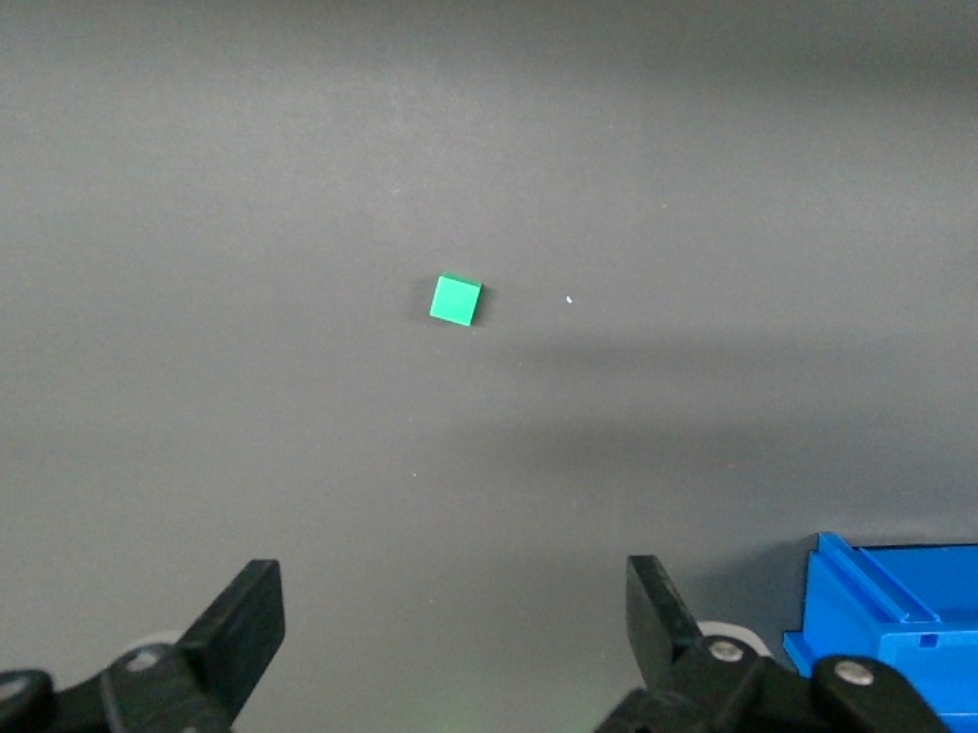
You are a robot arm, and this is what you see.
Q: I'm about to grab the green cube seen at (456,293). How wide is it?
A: around 3.7 cm
